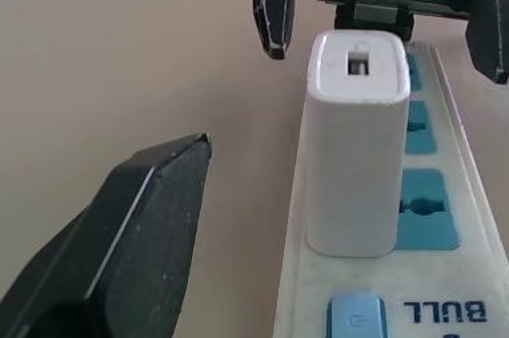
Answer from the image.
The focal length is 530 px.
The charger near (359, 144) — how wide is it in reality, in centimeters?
2.3 centimeters
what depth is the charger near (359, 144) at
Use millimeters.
116 millimeters
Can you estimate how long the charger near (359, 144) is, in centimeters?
5.8 centimeters
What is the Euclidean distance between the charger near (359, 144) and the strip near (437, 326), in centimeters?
4.4 centimeters
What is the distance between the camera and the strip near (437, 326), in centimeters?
11.6 centimeters
